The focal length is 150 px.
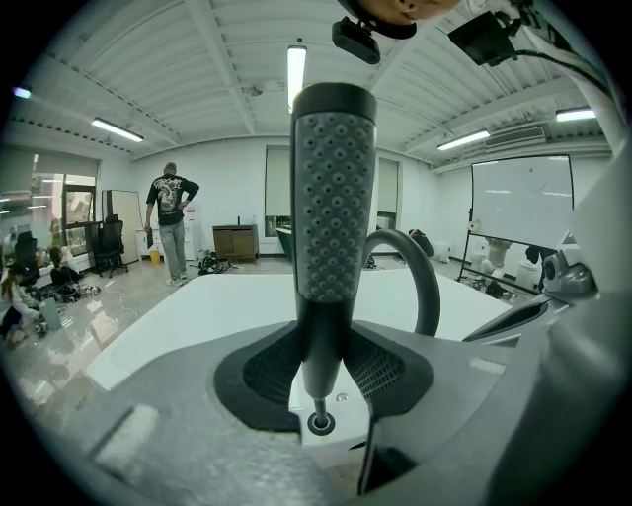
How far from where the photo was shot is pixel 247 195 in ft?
9.516

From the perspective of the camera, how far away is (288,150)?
2936mm

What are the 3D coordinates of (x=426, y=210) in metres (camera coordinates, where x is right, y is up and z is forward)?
(3.079, 1.139, 3.716)

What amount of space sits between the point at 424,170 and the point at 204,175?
5616mm

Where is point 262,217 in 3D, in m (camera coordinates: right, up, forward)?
(-1.235, 0.701, 3.065)

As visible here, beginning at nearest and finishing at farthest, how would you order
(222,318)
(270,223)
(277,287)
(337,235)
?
(337,235)
(222,318)
(277,287)
(270,223)

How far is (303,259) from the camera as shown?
74 millimetres

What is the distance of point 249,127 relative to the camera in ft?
7.213

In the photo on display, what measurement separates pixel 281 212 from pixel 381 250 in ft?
8.441

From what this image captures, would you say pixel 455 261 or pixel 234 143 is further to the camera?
pixel 455 261

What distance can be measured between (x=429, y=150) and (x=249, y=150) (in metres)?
4.311

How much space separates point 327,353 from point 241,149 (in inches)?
150.17

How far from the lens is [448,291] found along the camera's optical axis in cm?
64.1

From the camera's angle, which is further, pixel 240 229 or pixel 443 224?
pixel 443 224

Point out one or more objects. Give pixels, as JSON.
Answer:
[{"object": "round black holder", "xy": [318, 424]}, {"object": "person", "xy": [172, 222]}]

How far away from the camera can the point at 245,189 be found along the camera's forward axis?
286.7 cm

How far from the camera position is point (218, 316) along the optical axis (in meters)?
0.501

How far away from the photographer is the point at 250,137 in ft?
8.659
